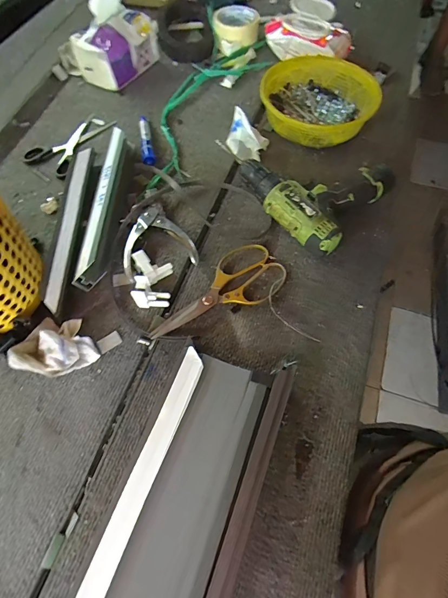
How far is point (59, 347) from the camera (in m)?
0.380
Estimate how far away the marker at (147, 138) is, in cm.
58.9
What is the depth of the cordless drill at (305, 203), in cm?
52.6
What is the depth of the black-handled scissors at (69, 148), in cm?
58.7
